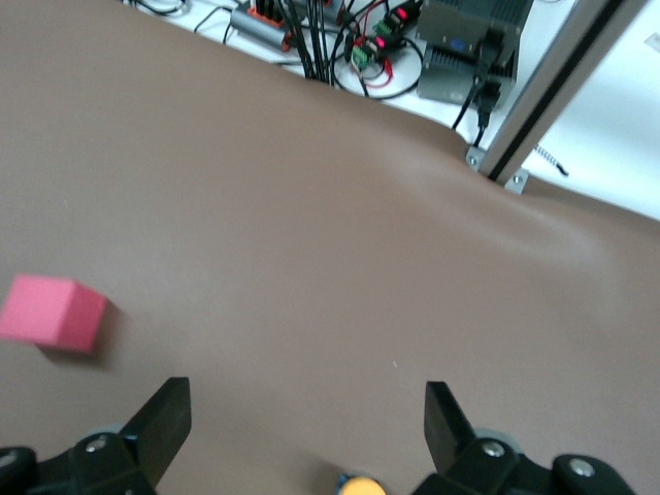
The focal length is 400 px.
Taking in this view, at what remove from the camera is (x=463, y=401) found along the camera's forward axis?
1.311ft

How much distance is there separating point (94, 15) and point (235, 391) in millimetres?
596

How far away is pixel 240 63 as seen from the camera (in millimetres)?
565

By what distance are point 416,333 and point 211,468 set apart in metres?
0.24

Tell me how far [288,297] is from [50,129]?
1.295ft

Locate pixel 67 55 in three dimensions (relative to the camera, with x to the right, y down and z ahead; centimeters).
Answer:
(-38.2, -28.3, 56.9)

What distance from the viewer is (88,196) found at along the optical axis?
1.588ft

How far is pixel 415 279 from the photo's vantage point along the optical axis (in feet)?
1.46

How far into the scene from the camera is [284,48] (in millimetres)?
574

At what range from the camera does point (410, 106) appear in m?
0.55

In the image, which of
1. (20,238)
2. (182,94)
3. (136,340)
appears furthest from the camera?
(182,94)

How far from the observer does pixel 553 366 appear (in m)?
0.41

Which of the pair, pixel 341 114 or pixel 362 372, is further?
pixel 341 114

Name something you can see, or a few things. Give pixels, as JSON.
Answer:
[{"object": "orange cap", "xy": [362, 485]}]

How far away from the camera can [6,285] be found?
441mm

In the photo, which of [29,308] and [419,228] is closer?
[29,308]

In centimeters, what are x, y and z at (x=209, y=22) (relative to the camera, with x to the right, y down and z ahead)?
(-18.8, -35.1, 60.6)

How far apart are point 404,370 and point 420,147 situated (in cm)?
26.9
